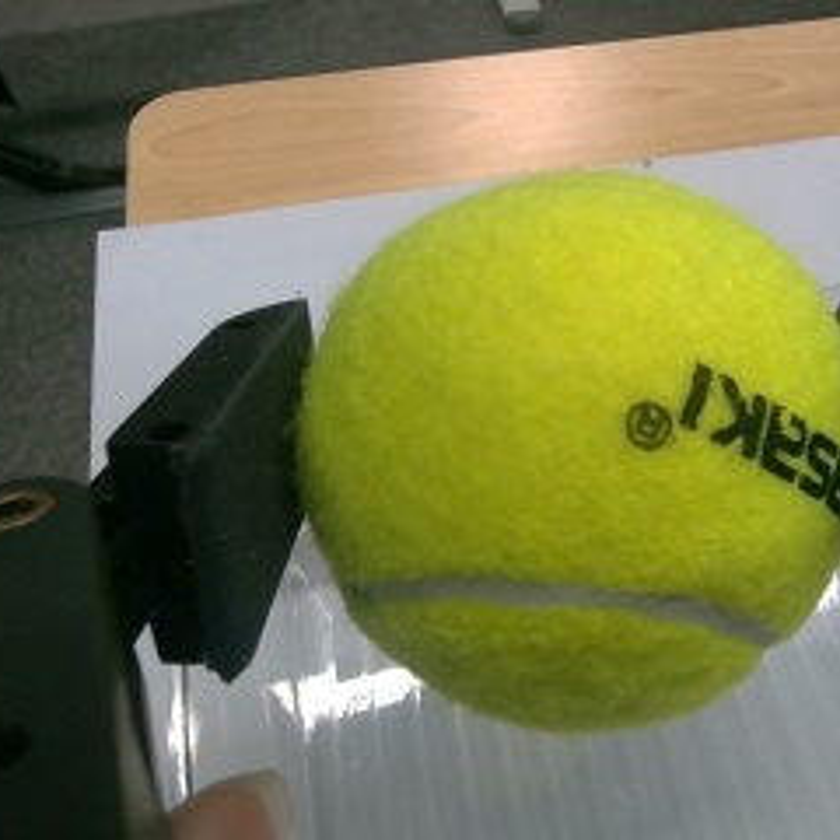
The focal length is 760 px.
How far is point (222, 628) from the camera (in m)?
0.08
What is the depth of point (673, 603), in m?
0.08
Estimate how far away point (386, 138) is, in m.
0.33
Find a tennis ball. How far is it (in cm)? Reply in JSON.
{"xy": [579, 428], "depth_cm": 7.7}
